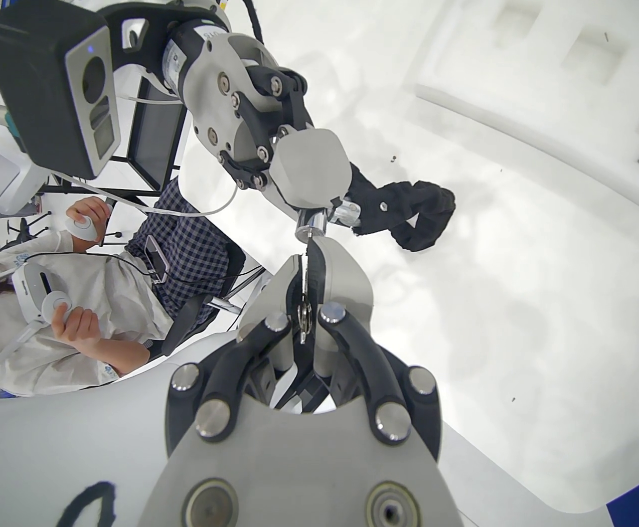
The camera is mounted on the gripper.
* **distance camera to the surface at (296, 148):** 12.7 cm
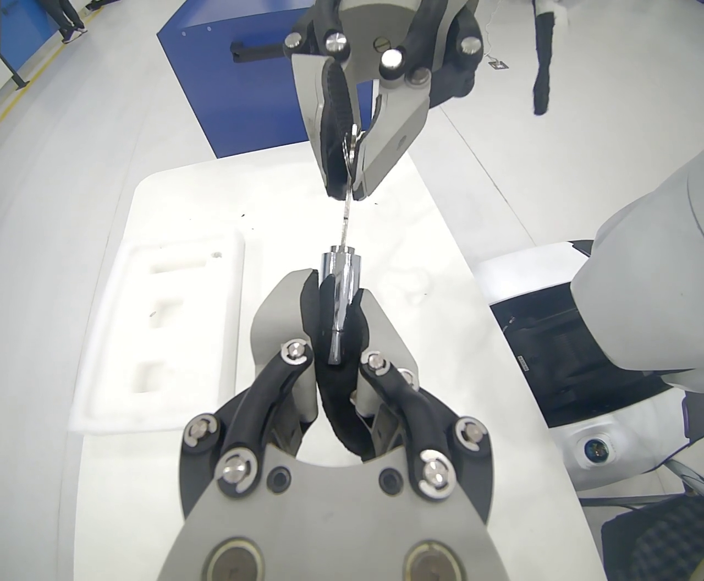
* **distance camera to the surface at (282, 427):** 8.2 cm
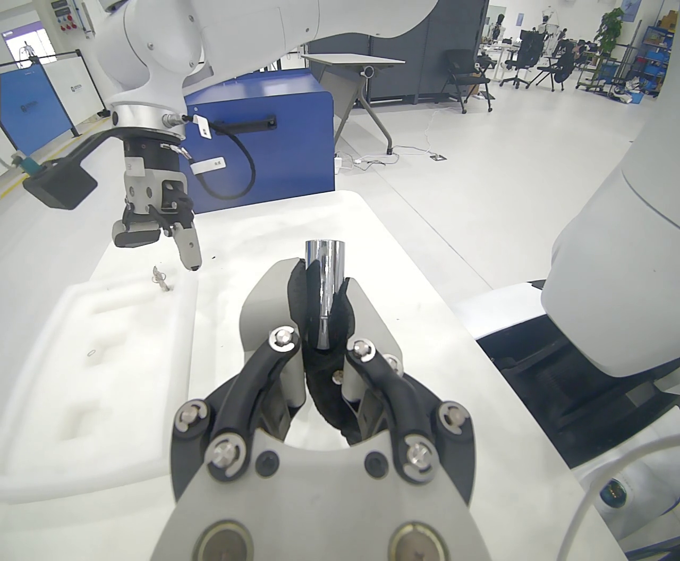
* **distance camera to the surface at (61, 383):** 28.5 cm
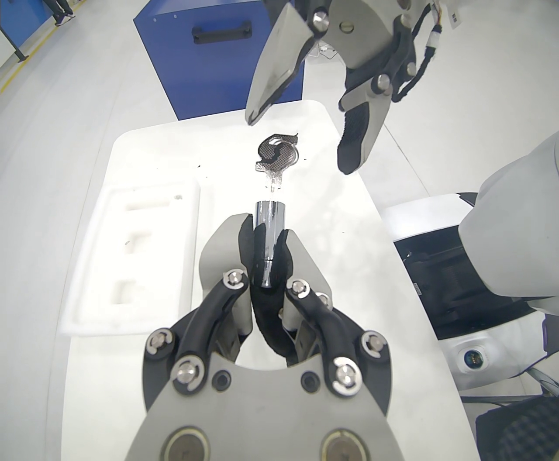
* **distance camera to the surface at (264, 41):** 49.1 cm
